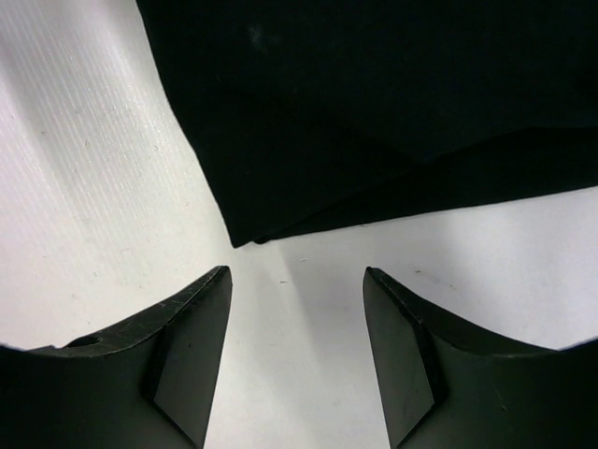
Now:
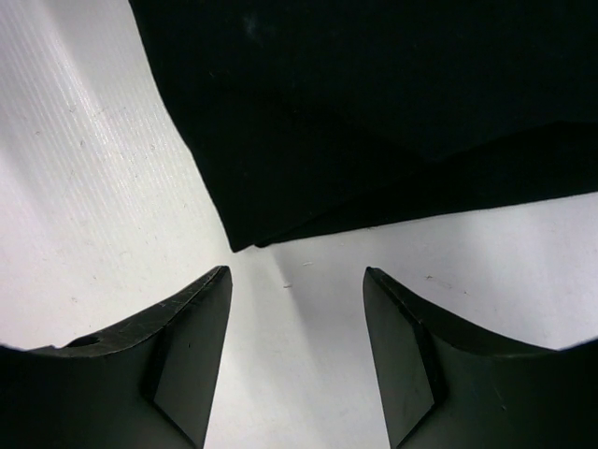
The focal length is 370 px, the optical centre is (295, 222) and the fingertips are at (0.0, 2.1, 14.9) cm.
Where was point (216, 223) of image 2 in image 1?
[217, 220]
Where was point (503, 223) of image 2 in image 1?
[485, 220]
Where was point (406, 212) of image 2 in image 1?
[397, 210]
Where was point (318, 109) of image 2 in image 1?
[317, 114]
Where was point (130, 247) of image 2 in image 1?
[131, 244]
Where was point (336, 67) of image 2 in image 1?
[335, 75]
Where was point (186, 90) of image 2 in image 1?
[192, 93]
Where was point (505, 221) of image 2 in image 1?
[488, 218]
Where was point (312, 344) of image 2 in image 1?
[307, 338]
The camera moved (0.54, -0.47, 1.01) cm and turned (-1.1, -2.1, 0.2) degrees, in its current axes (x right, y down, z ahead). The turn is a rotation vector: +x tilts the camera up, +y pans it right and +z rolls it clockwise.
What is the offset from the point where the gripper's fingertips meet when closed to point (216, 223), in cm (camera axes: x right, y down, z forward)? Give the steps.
Match in image 1: (217, 220)
Lens distortion: small
Without the rotation = (217, 220) rotated by (1.1, 2.1, -0.2) degrees = (231, 213)
Disparity in x = 231 - 216 = 15 px
Pixels from centre = 231 - 295 = -64 px
Depth = (focal length × move right - pixels from centre × move ahead) / disparity = (370 × 0.54 - (-64) × 1.01) / 15 = (199.8 - (-64.64)) / 15 = 264.44 / 15 = 17.6 cm
Right of the camera = (x - centre x) × depth / focal length = (216 - 295) × 17.6 / 370 = -3.8 cm
Down from the camera = (y - centre y) × depth / focal length = (223 - 222) × 17.6 / 370 = 0.0 cm
From the fingertips = (right, down, depth) - fingertips = (-3.8, 0.0, 17.6) - (0.0, 2.1, 14.9) = (-3.8, -2.1, 2.7) cm
Between the fingers? no
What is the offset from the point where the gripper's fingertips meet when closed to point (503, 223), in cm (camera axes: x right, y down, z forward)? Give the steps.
Match in image 1: (485, 220)
Lens distortion: small
Without the rotation = (485, 220) rotated by (1.1, 2.1, -0.2) degrees = (503, 212)
Disparity in y = 212 - 223 = -11 px
Pixels from centre = 212 - 222 = -10 px
Depth = (focal length × move down - pixels from centre × move ahead) / disparity = (370 × (-0.47) - (-10) × 1.01) / (-11) = (-173.9 - (-10.1)) / (-11) = -163.8 / (-11) = 14.9 cm
Right of the camera = (x - centre x) × depth / focal length = (503 - 295) × 14.9 / 370 = 8.4 cm
Down from the camera = (y - centre y) × depth / focal length = (223 - 222) × 14.9 / 370 = 0.0 cm
From the fingertips = (right, down, depth) - fingertips = (8.4, 0.0, 14.9) - (0.0, 2.1, 14.9) = (8.4, -2.1, 0.0) cm
Between the fingers? no
